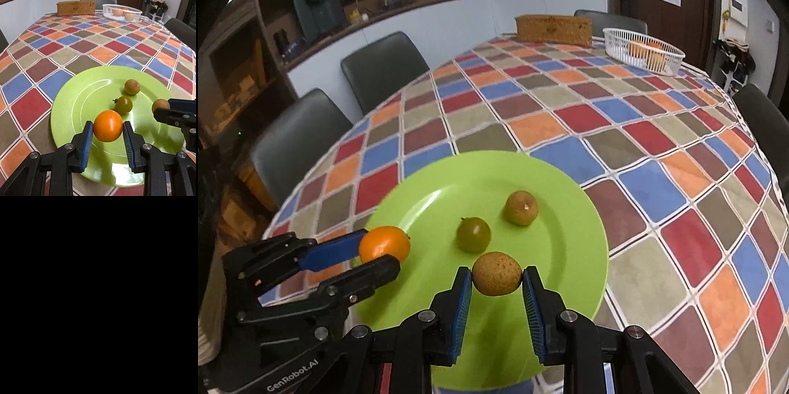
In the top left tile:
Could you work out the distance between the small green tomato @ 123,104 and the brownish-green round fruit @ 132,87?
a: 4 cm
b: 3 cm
a: 4 cm

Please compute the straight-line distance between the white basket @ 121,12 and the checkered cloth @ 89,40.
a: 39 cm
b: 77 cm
a: 39 cm

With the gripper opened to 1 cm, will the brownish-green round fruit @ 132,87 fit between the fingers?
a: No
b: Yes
a: No

